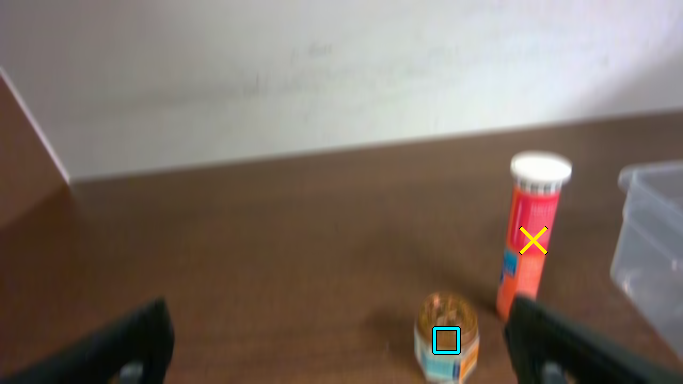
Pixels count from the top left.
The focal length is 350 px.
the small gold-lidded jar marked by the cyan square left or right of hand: Right
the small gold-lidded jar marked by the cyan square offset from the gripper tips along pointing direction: 82 mm
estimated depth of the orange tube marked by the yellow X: 233 mm
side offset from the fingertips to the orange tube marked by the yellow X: Right: 129 mm
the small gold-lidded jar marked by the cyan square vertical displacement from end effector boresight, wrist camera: Down: 105 mm
